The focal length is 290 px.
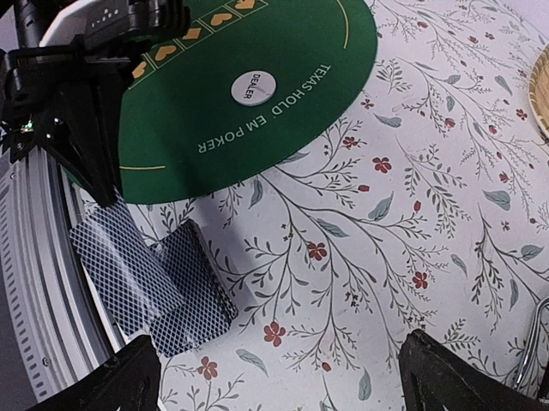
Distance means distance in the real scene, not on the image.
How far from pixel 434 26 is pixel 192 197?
371 millimetres

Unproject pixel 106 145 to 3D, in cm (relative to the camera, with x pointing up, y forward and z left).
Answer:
(3.6, 15.5, 10.3)

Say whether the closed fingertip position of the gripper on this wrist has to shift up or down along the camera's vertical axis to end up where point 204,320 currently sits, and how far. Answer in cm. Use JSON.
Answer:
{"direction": "down", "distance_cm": 3.1}

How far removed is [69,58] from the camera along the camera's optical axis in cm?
12.4

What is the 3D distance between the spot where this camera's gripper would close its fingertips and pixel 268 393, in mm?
139

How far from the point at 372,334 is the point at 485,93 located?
28.5 cm

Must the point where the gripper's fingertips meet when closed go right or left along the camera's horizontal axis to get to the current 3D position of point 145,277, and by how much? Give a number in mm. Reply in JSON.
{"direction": "left", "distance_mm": 78}

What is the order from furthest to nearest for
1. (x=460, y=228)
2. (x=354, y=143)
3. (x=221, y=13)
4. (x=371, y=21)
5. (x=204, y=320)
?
1. (x=221, y=13)
2. (x=371, y=21)
3. (x=354, y=143)
4. (x=460, y=228)
5. (x=204, y=320)

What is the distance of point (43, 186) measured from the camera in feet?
0.979

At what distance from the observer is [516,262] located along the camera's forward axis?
19.7 cm

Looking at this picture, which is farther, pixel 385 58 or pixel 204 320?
pixel 385 58

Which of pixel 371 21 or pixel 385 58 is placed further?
pixel 371 21

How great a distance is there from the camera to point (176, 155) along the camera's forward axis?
27.5 cm

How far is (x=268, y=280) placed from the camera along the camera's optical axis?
0.741 ft

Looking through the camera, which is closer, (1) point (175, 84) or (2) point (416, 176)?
(2) point (416, 176)

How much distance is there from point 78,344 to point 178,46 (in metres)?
0.376

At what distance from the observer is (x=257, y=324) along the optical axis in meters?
0.215

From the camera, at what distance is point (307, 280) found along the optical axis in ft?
0.727

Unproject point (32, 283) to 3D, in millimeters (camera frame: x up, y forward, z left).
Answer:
(-95, 252, 287)

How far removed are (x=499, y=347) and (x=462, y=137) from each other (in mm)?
199

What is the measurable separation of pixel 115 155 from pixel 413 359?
186 mm

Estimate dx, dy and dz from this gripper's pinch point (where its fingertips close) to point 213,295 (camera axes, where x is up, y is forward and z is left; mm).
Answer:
(-13, 104, 46)

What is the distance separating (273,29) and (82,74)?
262 mm

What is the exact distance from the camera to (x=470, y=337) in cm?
18.5

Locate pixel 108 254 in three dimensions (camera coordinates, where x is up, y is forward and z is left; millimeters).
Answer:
(-32, 159, 103)

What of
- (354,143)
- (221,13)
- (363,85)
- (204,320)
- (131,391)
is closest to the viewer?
(131,391)

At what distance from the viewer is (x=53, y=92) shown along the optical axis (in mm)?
124
